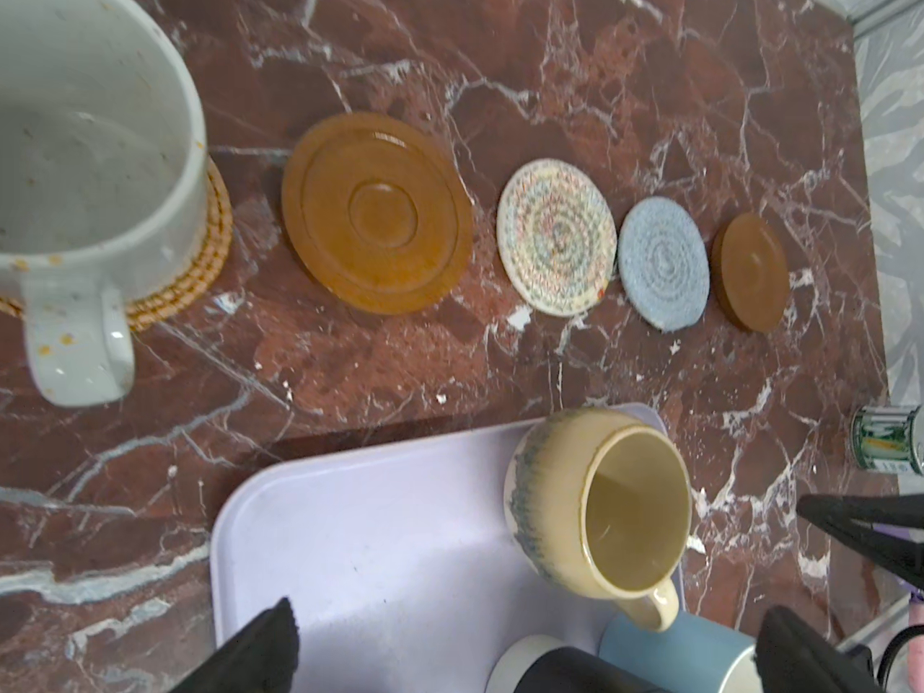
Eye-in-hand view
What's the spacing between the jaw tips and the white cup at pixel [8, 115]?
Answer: 26.3 cm
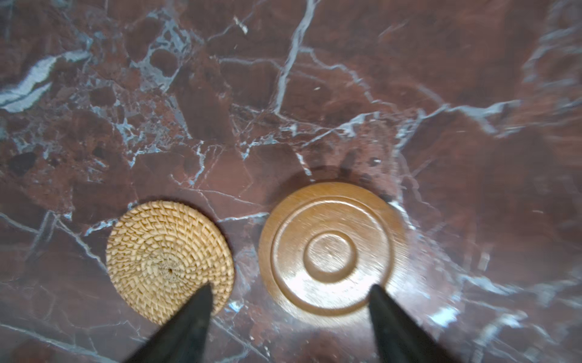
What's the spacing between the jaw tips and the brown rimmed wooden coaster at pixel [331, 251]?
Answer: 6.7 cm
